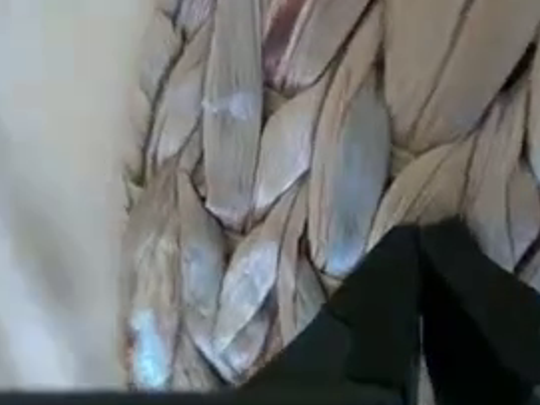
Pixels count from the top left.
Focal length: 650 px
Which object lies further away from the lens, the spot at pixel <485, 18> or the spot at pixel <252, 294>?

The spot at pixel <252, 294>.

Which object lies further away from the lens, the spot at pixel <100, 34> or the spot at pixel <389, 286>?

The spot at pixel <100, 34>.

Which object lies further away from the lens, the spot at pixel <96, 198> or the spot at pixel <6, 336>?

The spot at pixel <6, 336>.

